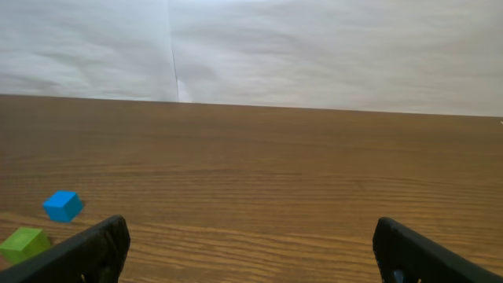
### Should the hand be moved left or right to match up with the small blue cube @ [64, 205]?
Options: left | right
left

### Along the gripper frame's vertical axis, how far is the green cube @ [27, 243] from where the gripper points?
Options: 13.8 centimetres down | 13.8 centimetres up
13.8 centimetres down

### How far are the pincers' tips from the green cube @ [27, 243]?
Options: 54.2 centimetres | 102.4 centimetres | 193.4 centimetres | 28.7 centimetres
28.7 centimetres

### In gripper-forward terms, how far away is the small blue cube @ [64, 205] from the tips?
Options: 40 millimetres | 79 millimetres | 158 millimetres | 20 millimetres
158 millimetres

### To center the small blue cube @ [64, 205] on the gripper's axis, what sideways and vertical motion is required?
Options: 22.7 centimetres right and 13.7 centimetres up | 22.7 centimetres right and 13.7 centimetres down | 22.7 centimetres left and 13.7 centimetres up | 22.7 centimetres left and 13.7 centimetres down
22.7 centimetres left and 13.7 centimetres down

